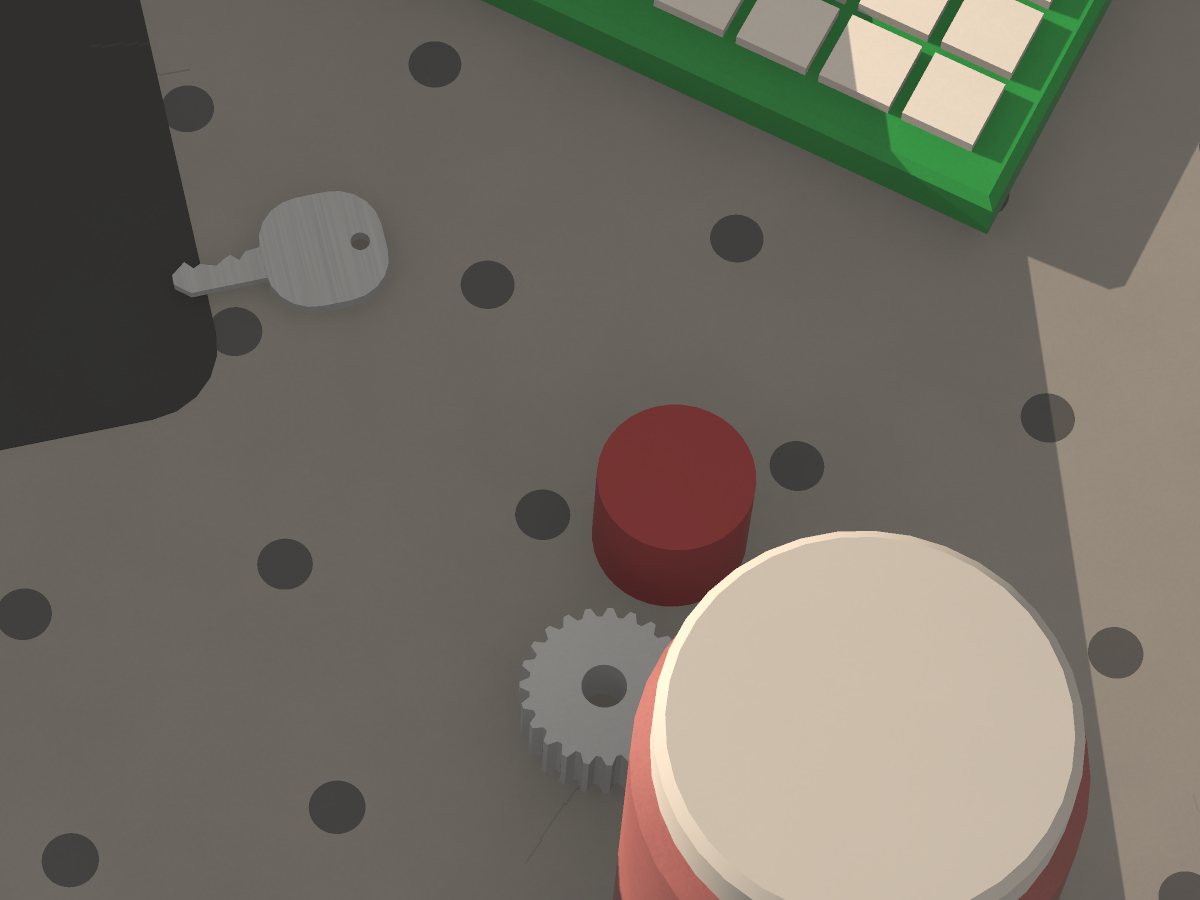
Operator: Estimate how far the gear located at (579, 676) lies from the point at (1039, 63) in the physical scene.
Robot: 16.8 centimeters
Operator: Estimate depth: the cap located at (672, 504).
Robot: 92.3 centimeters
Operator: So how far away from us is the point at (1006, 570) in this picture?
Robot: 95.1 centimeters
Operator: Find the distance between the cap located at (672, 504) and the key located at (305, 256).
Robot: 10.2 centimeters
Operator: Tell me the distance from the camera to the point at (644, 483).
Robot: 92.5 centimeters
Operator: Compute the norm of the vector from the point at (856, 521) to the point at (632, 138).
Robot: 9.7 centimeters
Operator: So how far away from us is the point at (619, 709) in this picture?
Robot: 91.9 centimeters
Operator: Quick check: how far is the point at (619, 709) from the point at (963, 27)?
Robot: 16.8 centimeters
